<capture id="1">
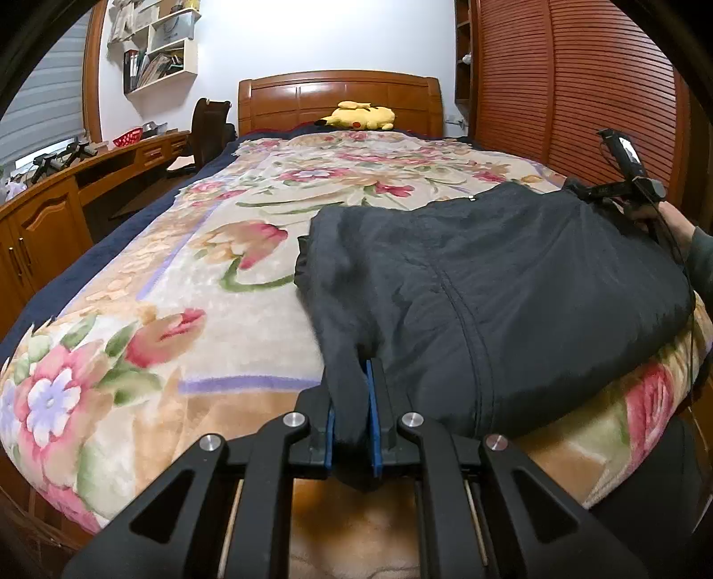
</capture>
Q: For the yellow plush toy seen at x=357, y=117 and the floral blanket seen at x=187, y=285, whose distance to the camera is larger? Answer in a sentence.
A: My answer is the yellow plush toy.
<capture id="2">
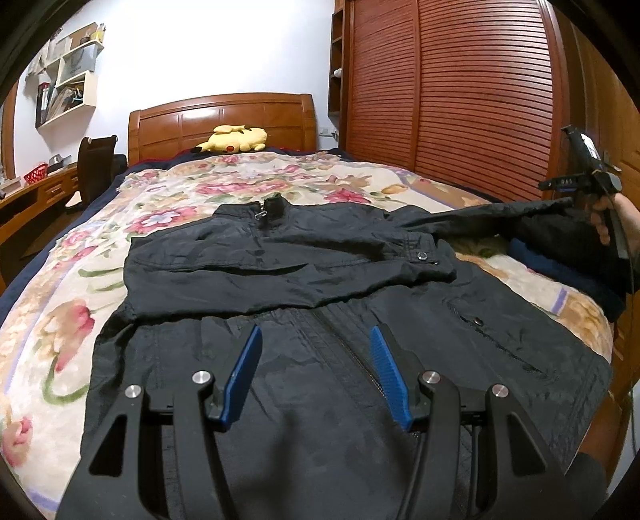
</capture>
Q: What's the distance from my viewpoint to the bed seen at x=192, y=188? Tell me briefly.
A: Around 847 mm.
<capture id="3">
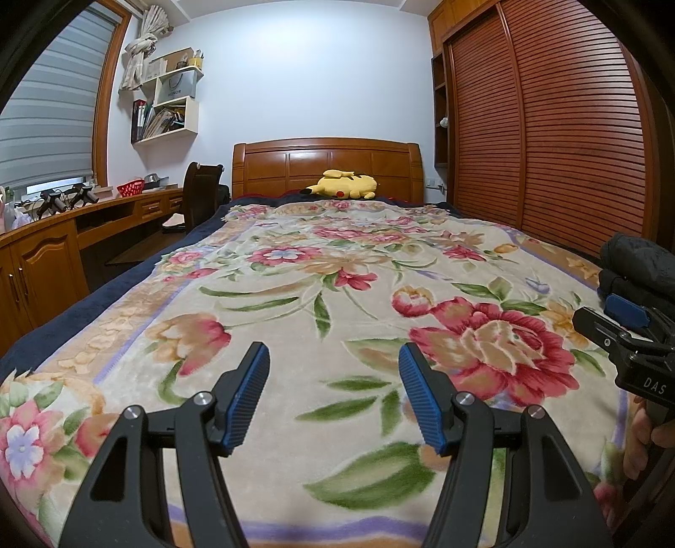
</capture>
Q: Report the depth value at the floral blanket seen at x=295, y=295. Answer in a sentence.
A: That's 476 mm.
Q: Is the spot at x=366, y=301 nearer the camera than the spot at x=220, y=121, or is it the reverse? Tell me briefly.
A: the spot at x=366, y=301
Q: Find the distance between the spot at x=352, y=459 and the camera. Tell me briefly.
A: 174 mm, roughly.
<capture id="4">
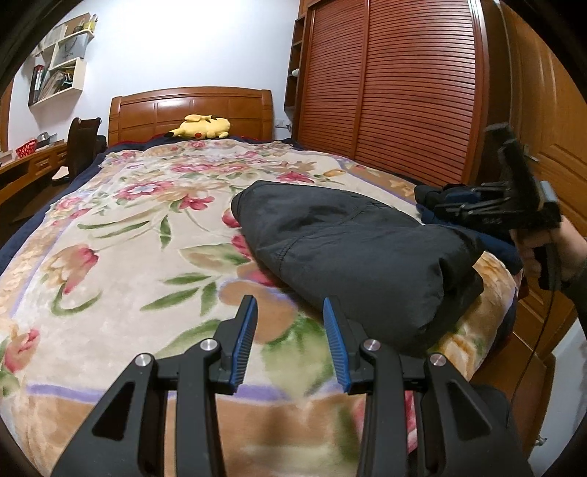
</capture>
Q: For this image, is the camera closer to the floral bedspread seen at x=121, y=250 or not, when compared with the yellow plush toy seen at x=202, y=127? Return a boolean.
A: True
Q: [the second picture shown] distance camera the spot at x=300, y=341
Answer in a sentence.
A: It's 216 mm away.
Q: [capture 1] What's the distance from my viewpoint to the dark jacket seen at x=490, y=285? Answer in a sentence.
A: That's 162 mm.
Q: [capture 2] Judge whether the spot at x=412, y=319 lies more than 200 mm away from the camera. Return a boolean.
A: True
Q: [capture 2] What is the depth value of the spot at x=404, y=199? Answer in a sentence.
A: The depth is 684 mm.
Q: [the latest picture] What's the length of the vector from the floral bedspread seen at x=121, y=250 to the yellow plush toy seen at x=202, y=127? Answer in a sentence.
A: It's about 1457 mm.
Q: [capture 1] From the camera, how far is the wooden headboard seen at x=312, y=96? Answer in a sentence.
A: The camera is 1490 mm from the wooden headboard seen at x=312, y=96.
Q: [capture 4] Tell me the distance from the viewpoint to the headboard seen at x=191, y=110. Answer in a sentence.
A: It's 1490 mm away.
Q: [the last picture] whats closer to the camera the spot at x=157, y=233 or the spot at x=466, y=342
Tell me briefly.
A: Looks like the spot at x=466, y=342.
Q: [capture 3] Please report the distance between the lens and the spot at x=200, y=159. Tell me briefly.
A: Approximately 1729 mm.
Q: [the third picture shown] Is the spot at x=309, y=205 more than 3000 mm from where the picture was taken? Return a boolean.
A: False
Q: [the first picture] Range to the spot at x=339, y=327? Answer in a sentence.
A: It's roughly 135 mm from the lens.
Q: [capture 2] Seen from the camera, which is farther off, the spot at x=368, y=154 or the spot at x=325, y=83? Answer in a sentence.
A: The spot at x=325, y=83 is the more distant one.
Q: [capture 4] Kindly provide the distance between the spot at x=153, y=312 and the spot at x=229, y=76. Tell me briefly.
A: About 2095 mm.
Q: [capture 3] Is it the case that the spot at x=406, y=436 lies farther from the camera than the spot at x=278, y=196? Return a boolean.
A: False
